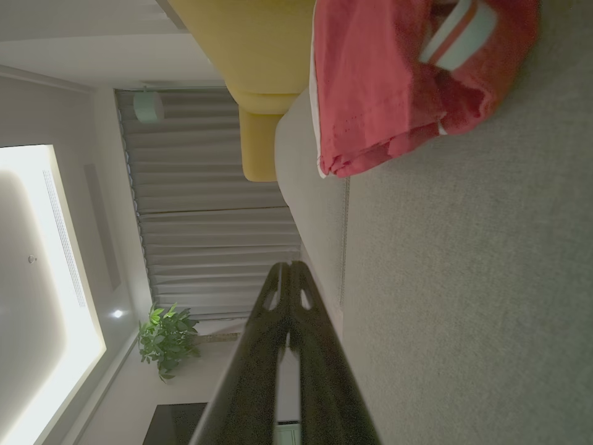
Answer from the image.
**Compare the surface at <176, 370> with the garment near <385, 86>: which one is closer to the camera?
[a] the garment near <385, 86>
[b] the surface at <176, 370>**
a

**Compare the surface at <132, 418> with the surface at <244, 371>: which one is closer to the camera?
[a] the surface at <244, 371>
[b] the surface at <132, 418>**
a

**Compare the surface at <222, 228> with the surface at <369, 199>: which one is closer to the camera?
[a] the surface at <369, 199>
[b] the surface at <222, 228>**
a

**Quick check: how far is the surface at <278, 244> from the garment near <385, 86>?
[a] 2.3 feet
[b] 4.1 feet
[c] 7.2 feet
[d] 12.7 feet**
d

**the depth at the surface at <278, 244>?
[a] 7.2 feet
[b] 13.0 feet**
b

